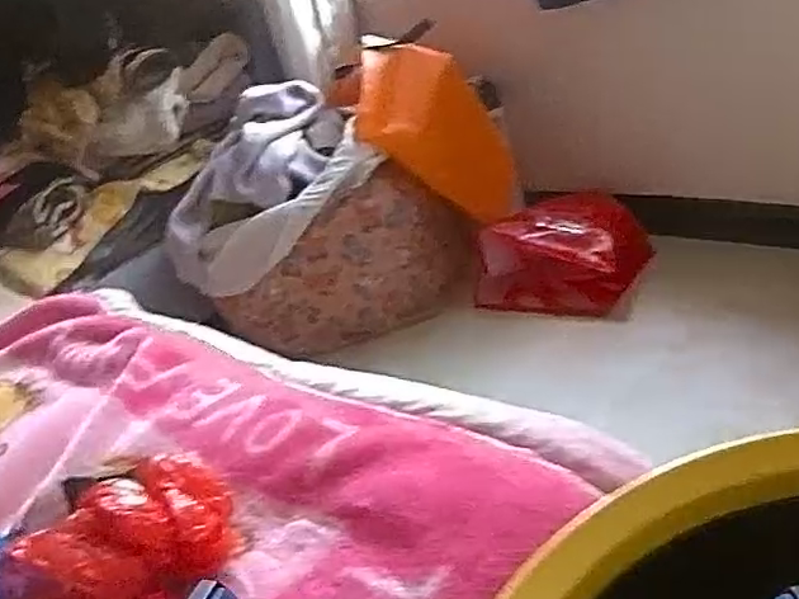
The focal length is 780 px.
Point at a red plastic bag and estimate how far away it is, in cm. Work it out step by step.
Position in the image: (570, 256)
Edge pixels: (479, 248), (650, 257)
Size in pixels = sqrt((650 - 479)^2 + (257 - 248)^2) = 171 px
Actual size ≈ 35.7 cm
Depth = focal length * actual size / size in pixels = 780 * 35.7 / 171 = 162.8 cm
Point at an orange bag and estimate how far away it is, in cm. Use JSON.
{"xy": [421, 113], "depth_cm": 148.7}
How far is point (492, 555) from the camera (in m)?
0.345
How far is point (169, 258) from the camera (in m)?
1.600
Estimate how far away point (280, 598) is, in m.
0.352
